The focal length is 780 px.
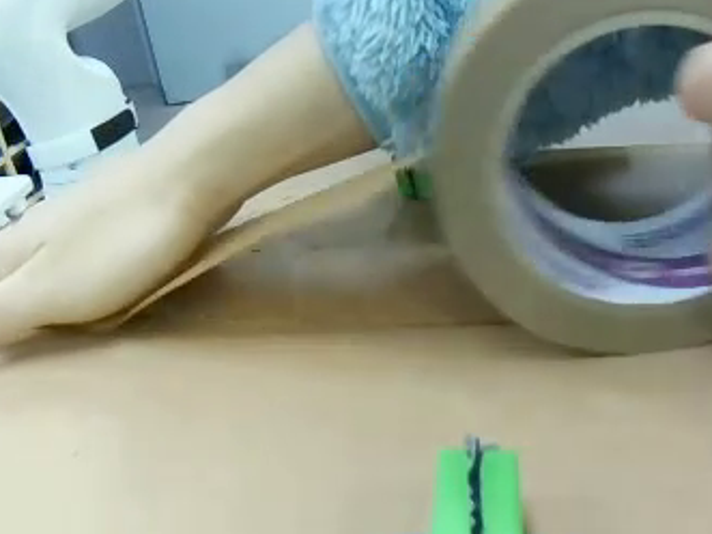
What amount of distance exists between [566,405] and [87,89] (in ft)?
2.078

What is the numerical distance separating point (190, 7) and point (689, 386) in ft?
13.642

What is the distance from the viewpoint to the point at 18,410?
0.766 feet

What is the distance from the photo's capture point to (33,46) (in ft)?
2.078

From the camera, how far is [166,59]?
163.02 inches

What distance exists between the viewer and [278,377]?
22.3 centimetres

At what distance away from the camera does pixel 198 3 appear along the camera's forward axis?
12.888 feet

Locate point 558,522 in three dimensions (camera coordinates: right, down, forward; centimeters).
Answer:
(4.0, 5.1, 14.5)

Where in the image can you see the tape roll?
[605,156]

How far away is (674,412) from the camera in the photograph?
17.5 centimetres

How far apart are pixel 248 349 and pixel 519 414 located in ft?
0.302

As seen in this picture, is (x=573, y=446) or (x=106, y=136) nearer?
(x=573, y=446)

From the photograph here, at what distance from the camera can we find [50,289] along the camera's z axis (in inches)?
9.89

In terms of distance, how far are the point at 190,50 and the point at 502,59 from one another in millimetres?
4204

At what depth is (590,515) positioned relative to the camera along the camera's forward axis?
146 mm

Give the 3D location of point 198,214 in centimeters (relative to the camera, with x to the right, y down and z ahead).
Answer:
(-5.2, -1.8, 25.3)

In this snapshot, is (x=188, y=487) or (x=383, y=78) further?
(x=383, y=78)

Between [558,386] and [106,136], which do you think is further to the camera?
[106,136]
